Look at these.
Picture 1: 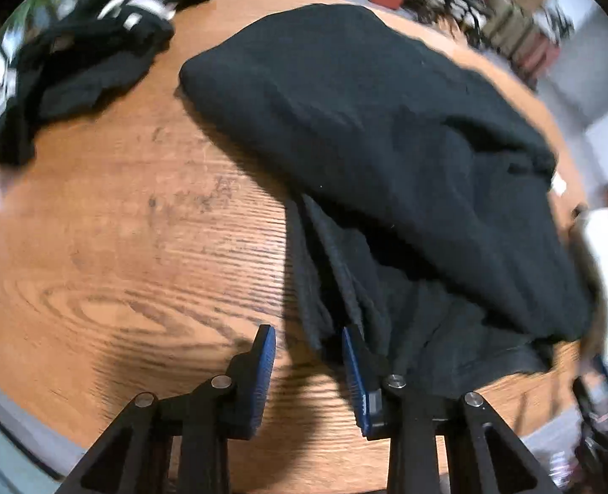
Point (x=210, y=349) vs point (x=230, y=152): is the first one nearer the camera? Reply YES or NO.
YES.
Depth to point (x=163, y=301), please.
It's 17.2cm away.
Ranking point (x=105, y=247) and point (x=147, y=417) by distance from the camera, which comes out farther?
I think point (x=105, y=247).
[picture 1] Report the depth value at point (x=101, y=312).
Around 16.2cm.
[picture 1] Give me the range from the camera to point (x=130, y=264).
The depth is 17.5cm.
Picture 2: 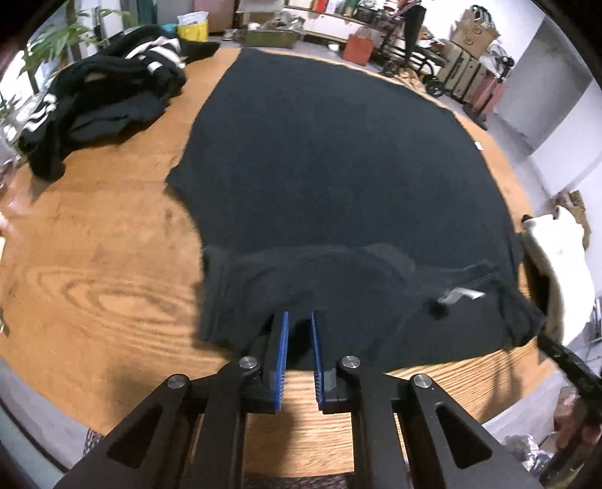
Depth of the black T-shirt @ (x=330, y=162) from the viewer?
Roughly 15.4cm from the viewpoint.
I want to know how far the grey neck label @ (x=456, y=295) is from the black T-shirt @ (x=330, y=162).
I'd say 13.0cm.
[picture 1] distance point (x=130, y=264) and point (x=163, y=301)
I get 4.5cm.
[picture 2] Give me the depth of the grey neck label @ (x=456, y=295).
13.0cm or so.
